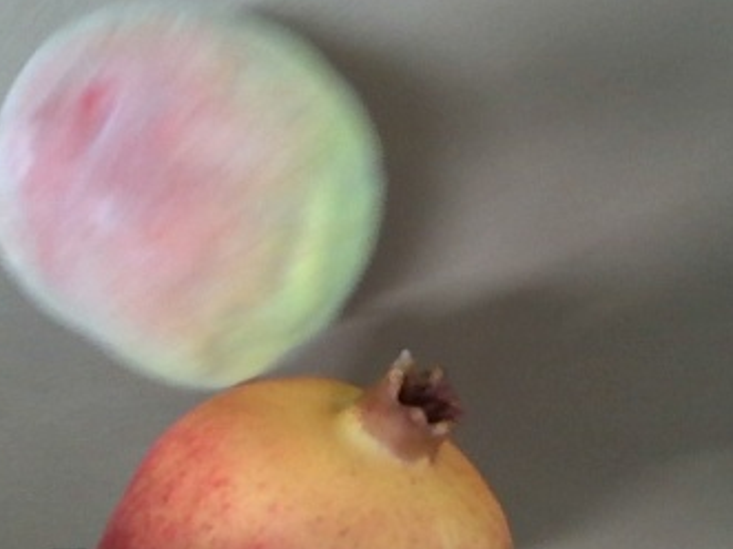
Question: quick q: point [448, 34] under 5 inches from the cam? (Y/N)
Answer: N

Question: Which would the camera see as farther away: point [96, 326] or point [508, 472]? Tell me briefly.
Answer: My answer is point [508, 472].

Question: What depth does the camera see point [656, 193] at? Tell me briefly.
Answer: It's about 8.1 inches away.

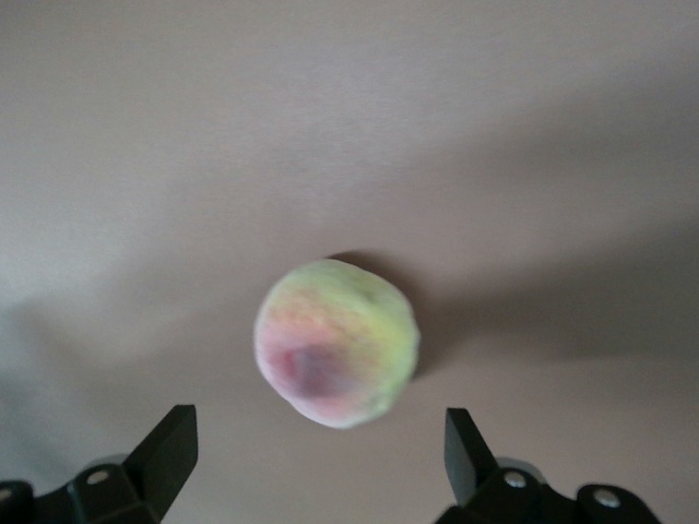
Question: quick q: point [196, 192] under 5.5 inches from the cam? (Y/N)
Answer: N

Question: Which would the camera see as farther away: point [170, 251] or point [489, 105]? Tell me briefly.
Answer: My answer is point [170, 251].

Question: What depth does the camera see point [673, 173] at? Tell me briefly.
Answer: It's about 6.8 inches away.

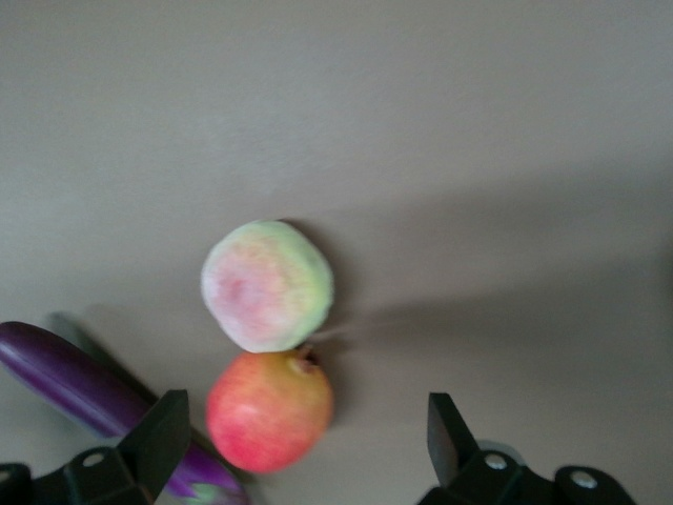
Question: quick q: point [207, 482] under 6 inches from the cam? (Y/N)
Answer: N

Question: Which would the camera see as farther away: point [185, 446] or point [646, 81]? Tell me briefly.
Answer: My answer is point [646, 81].

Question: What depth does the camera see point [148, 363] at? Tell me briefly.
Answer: It's about 12.6 inches away.

